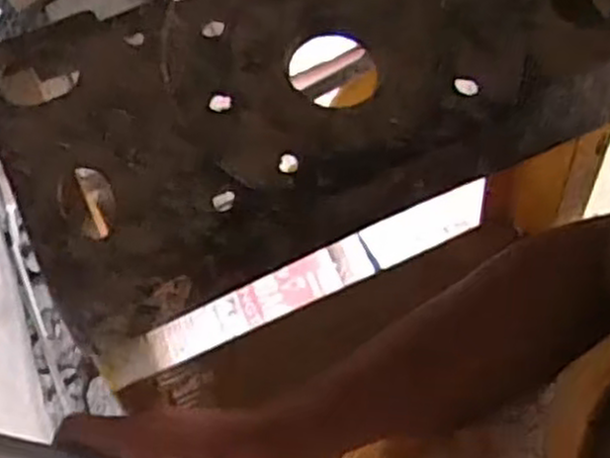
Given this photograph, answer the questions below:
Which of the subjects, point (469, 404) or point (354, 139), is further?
point (469, 404)

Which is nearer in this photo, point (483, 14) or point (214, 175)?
point (214, 175)

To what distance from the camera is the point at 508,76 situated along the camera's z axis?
38.1cm

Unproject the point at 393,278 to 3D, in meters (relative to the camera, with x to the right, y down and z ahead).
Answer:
(0.073, 0.041, 0.647)

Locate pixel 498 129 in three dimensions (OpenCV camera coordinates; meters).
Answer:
(0.097, -0.051, 0.390)

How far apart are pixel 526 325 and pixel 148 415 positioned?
219mm

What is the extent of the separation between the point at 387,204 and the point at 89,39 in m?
0.177

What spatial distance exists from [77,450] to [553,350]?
0.270 meters

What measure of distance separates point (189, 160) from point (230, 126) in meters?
0.029

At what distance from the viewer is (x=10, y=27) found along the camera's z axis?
2625 mm

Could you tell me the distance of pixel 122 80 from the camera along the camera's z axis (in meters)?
0.369

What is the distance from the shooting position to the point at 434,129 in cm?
37.8

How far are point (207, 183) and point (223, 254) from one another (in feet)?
0.119

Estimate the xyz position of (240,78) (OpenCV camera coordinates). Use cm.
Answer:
(-3.3, -7.8, 38.5)

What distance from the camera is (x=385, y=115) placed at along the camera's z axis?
0.387 metres

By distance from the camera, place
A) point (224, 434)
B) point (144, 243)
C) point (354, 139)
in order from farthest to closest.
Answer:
point (224, 434), point (354, 139), point (144, 243)

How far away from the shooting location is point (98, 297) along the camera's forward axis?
35.2 centimetres

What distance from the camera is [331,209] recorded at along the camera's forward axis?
38.0cm

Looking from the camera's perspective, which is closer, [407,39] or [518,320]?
[407,39]

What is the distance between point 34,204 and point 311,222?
0.136 metres

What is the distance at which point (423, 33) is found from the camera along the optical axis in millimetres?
399

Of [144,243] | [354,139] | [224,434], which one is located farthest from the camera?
[224,434]

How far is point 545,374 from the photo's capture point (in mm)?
438
